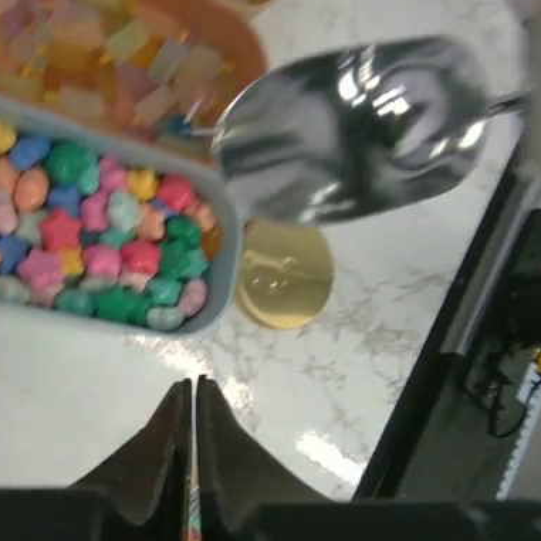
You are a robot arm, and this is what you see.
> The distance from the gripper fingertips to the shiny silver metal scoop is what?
13.0 centimeters
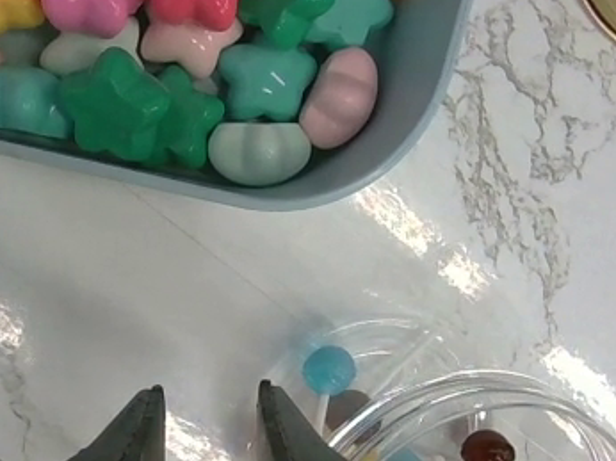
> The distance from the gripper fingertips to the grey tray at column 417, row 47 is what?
9.3 centimeters
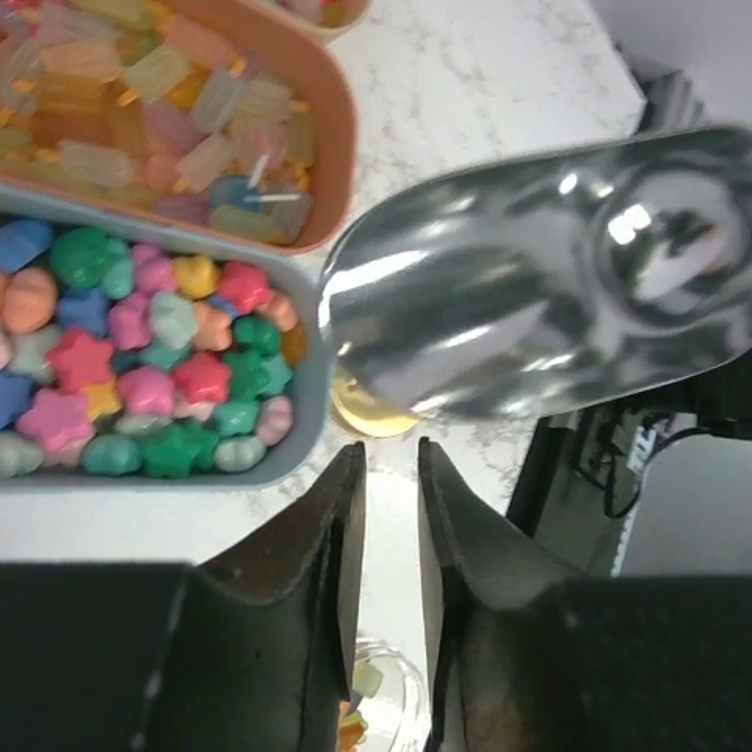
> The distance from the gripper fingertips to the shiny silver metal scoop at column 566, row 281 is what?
5.8 centimeters
